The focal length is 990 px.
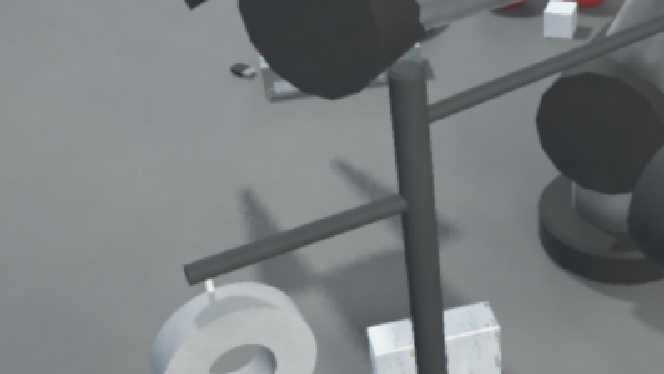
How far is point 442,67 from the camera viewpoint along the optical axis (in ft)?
3.64

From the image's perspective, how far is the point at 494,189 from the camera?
91.0 cm

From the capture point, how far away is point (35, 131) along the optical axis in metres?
1.09

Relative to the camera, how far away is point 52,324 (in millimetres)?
833

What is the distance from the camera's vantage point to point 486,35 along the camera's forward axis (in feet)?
3.81

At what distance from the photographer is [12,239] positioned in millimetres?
937

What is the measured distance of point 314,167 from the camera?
0.97 metres
